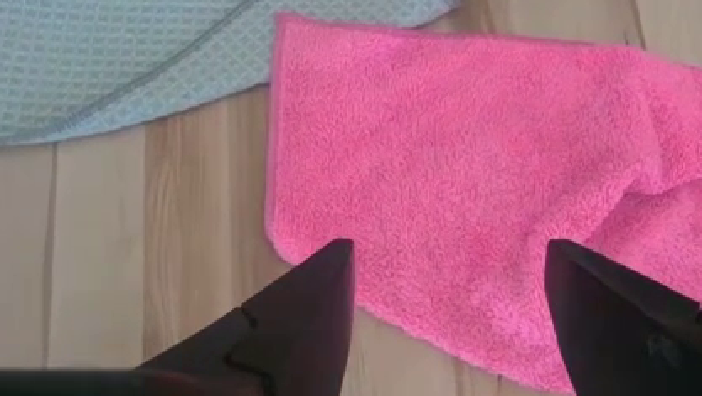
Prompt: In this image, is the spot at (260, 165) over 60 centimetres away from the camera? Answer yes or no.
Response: No

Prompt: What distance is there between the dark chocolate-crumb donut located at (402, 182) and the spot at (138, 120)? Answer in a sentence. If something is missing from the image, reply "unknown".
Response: unknown

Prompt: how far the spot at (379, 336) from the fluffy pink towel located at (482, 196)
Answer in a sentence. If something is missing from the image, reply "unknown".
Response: The estimated distance from the fluffy pink towel located at (482, 196) to the spot at (379, 336) is 9.4 centimetres.

